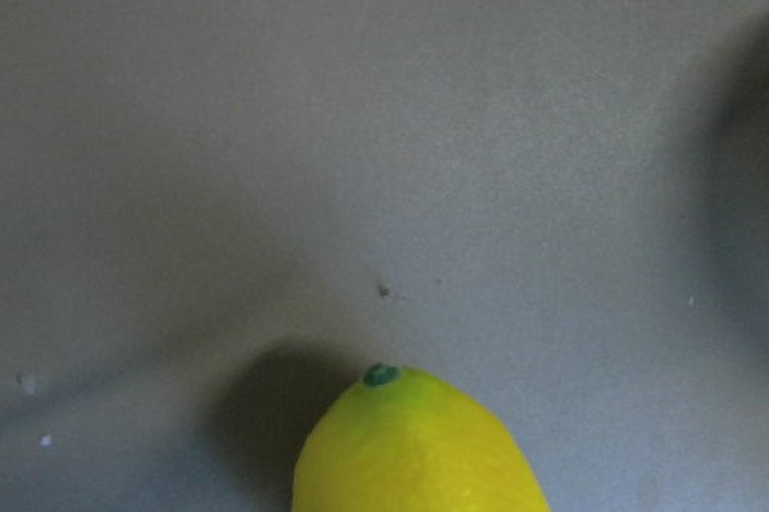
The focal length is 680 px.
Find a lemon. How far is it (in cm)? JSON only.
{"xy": [415, 483], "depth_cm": 13.8}
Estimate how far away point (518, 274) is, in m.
0.198
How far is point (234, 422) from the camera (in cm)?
18.1
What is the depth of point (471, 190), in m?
0.192
